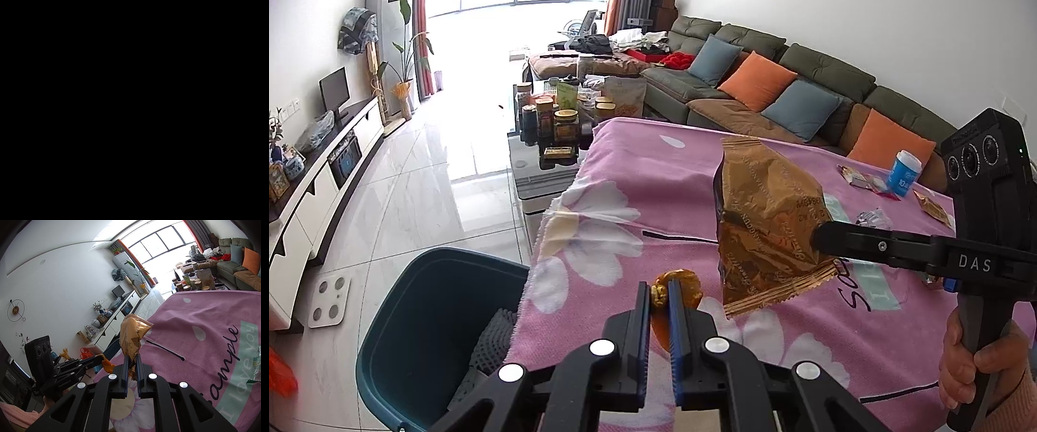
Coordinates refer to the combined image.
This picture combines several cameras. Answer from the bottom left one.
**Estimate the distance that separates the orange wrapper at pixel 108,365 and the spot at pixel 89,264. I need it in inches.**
approx 115 in

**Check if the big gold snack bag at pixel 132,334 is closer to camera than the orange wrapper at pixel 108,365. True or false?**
true

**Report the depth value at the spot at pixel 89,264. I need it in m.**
Close to 2.12 m.

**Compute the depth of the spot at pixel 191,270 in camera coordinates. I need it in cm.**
143 cm from the camera.

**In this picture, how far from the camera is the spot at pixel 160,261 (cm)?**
Somewhere near 363 cm.

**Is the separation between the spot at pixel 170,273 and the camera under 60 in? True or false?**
false

